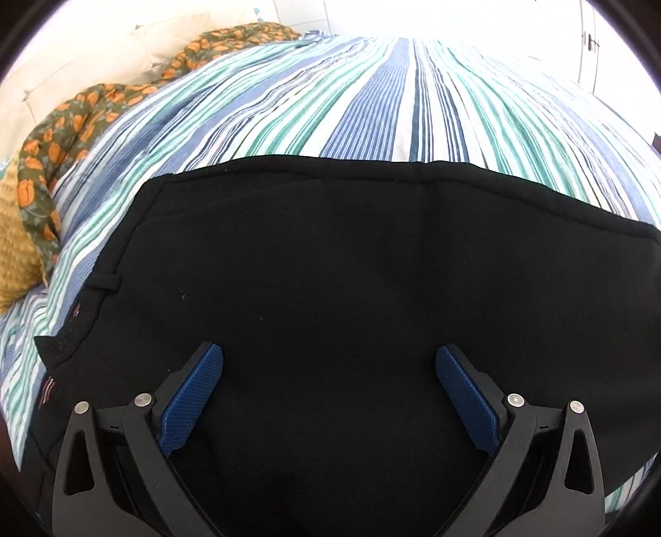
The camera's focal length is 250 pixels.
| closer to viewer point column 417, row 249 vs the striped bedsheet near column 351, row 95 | Point column 417, row 249 |
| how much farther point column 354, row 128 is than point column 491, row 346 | 101 mm |
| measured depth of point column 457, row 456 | 69 mm |
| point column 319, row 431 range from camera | 80 mm |
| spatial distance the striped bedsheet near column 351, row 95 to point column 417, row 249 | 233 mm |
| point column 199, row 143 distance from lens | 234 mm |
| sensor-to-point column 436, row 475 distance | 67 mm |
